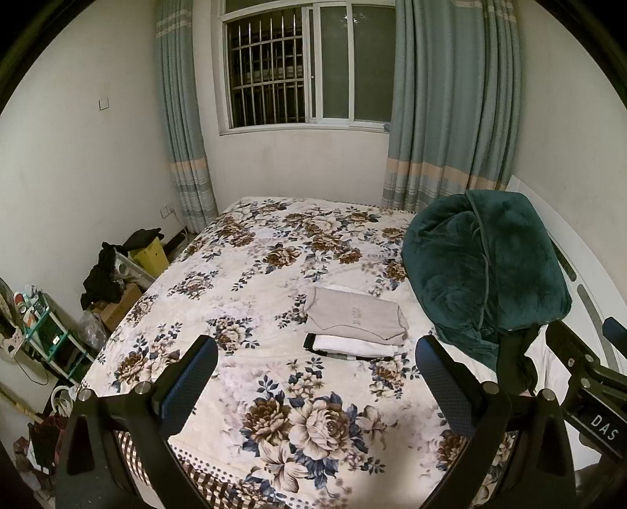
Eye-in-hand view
How much is the distance from point (212,134) to the floral bed at (274,282)?
1.51 m
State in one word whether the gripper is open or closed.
Open
Where along the depth axis is point (363,156), counting from the camera?
1.52 m
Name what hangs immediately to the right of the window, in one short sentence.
It is a long blue-grey curtain with a peach-coloured band.
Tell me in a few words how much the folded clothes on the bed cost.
Can't tell from the photo.
